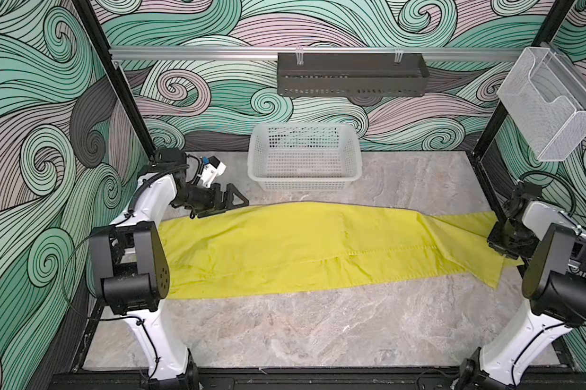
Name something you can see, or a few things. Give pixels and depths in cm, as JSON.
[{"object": "white plastic mesh basket", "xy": [285, 157], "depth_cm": 121.4}]
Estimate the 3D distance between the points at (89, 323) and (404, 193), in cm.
98.0
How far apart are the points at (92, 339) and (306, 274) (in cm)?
54.6
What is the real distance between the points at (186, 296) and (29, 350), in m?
0.327
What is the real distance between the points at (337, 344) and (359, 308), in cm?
10.7
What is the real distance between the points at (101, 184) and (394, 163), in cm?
93.0
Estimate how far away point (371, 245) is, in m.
0.992
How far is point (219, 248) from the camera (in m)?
0.977
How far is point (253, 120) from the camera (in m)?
1.175
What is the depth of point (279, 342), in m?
0.829
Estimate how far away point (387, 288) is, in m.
0.915
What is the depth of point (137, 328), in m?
0.555
